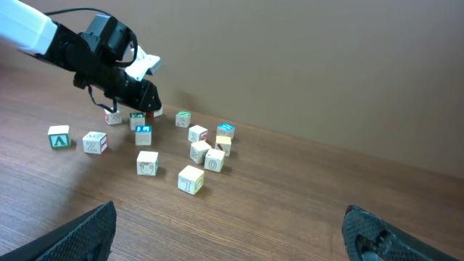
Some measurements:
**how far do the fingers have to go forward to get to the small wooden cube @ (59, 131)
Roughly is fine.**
306 millimeters

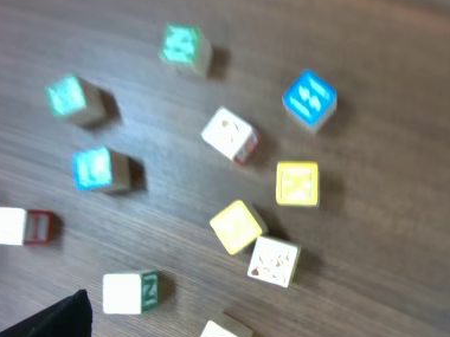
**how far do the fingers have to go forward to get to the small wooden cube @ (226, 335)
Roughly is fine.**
132 millimeters

